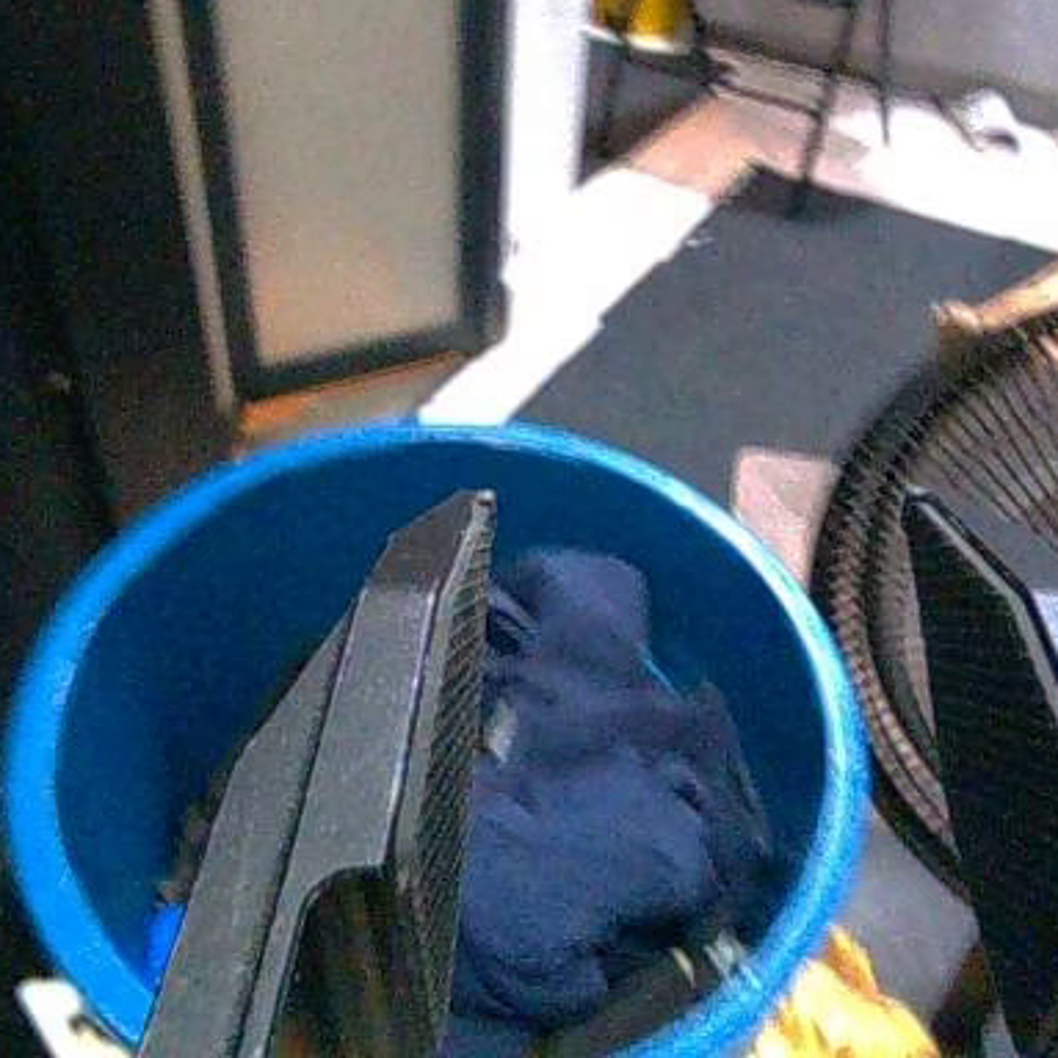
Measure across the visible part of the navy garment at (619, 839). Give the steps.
Actual span ≈ 16.9 cm
Edges: (603, 1002), (645, 584)
Span in the image = sqrt((645 - 603)^2 + (1002 - 584)^2) = 420 px
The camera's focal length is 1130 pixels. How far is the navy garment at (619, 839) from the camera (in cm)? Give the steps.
Depth = focal length * actual span / span in the image = 1130 * 16.9 / 420 = 45.5 cm
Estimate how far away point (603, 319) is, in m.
1.56
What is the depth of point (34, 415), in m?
0.54
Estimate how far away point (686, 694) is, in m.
0.49
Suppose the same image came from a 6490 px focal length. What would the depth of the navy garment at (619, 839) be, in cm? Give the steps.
Depth = focal length * actual span / span in the image = 6490 * 16.9 / 420 = 261.1 cm
